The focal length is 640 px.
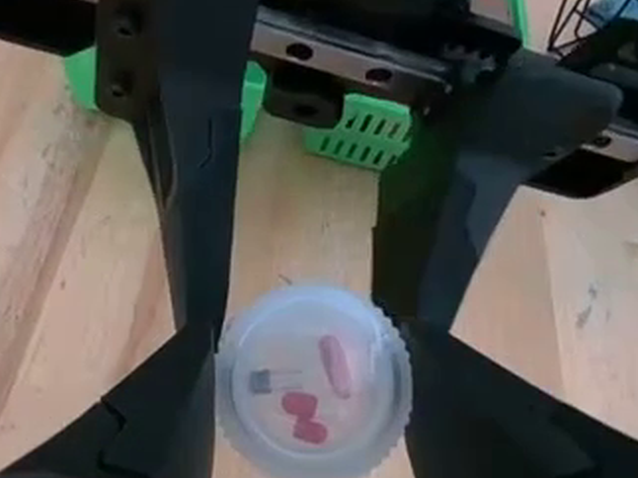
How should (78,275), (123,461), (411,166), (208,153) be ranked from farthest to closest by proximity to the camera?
(78,275) → (411,166) → (208,153) → (123,461)

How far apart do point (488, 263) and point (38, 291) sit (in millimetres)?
213

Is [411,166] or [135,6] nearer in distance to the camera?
[135,6]

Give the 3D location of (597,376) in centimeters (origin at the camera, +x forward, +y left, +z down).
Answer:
(30.5, -12.4, 6.2)

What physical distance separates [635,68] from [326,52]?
0.216 feet

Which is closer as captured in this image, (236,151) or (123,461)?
(123,461)

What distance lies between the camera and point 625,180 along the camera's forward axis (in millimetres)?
182

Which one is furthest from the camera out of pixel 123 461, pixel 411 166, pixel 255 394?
pixel 411 166

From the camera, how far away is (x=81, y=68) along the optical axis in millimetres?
284

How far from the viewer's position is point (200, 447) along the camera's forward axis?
83mm

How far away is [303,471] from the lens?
0.084m

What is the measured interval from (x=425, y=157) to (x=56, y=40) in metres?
0.092

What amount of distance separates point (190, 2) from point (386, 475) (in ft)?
0.654

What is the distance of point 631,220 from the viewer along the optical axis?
36.9cm

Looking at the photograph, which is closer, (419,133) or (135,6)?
(135,6)

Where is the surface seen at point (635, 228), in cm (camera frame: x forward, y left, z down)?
(36.7, -16.9, -0.6)

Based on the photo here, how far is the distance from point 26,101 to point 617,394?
315 millimetres

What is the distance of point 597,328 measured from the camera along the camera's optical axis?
1.051ft

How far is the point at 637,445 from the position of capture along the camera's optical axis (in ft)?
0.225

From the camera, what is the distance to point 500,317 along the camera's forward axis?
0.310 meters

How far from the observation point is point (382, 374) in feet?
0.286

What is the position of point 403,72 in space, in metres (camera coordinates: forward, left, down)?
(0.147, -0.019, -0.038)

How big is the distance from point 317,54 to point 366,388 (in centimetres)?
8.6
